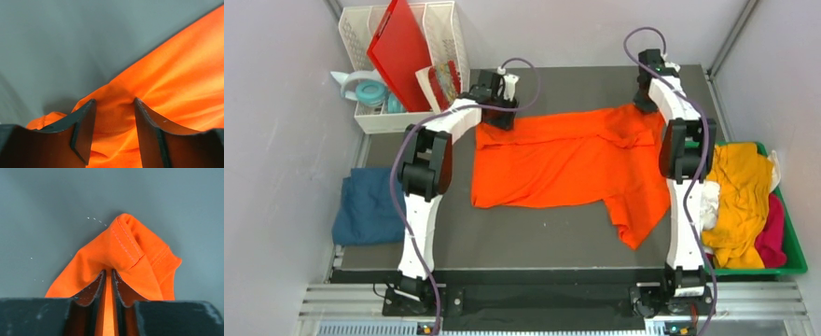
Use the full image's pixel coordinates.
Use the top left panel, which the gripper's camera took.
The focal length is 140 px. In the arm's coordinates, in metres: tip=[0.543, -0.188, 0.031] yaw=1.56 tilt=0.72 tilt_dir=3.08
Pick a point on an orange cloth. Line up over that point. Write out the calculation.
Orange cloth: at (168, 84)
Spot straight below the gripper: (114, 101)
Gap right in the picture ≈ 0.057 m
Gap up in the picture ≈ 0.020 m
Picture right, in the arm's axes = (cos(yaw), sin(yaw)) = (cos(1.56), sin(1.56)) = (0.011, 1.000)
Picture up, in the arm's axes = (-sin(yaw), cos(yaw)) = (-1.000, 0.011)
Move = gap right · picture right + gap up · picture up = 0.057 · (0.011, 1.000) + 0.020 · (-1.000, 0.011) = (-0.019, 0.057) m
New position = tip + move = (0.543, -0.188) + (-0.019, 0.057) = (0.524, -0.131) m
Distance to move = √((-0.019)² + 0.057²) = 0.060 m
Lined up before the move (within 0.02 m)? 0.060 ≥ 0.02, so no
